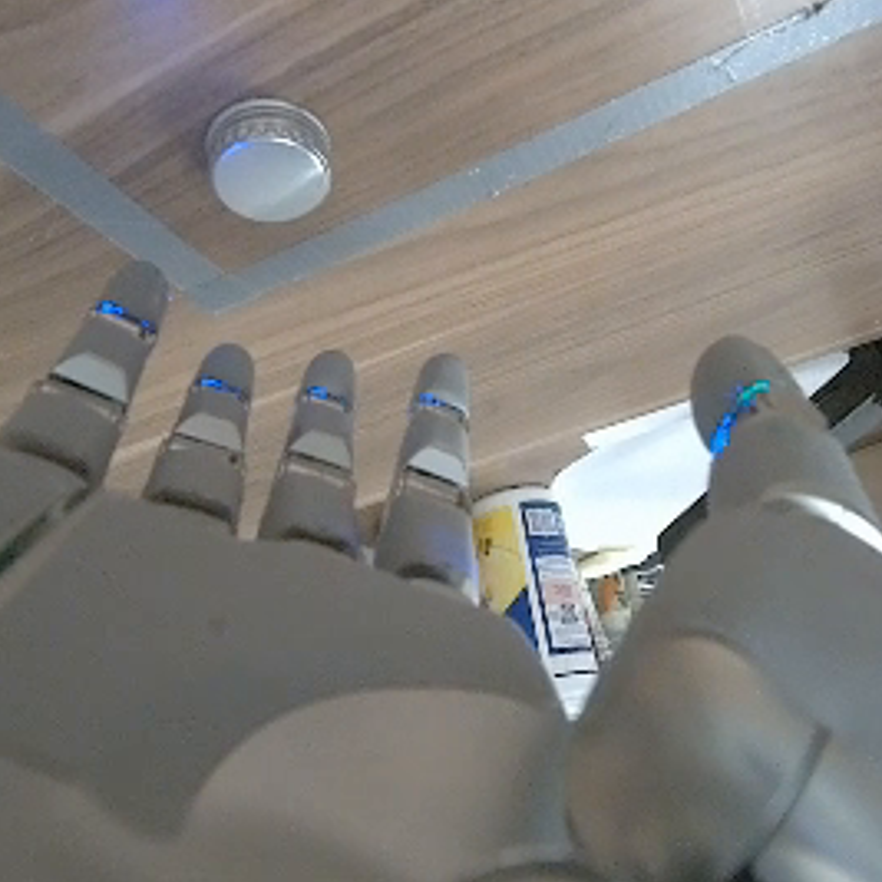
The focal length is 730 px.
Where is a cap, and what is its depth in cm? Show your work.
Pixel: (269, 163)
Opposite edges: (269, 97), (269, 222)
Size in pixels = 222 − 97 = 125 px
Physical size ≈ 3.7 cm
Distance from the camera = focal length × physical size ÷ size in pixels = 730 × 3.7 ÷ 125 = 21.6 cm
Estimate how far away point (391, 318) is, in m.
0.336
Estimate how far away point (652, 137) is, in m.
0.263
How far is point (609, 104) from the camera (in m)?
0.246
